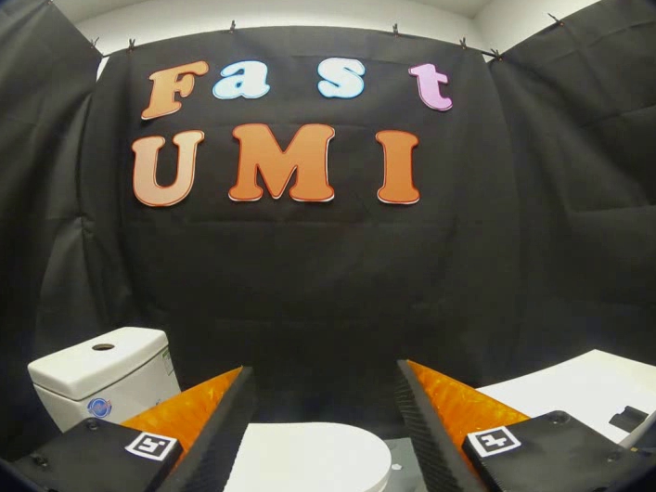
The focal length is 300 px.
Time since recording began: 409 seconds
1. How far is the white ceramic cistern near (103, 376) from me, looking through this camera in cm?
Around 33.7 cm
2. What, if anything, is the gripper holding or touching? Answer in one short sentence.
The gripper doesn't appear to be holding anything.
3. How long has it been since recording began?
409 seconds
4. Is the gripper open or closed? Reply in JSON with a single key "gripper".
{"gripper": "open"}
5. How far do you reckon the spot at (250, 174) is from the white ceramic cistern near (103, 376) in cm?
Around 88.6 cm
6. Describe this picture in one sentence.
A gripper with two orange and black fingers faces a white toilet in front of black cloth, where colourful letters spell "Fast UMI".
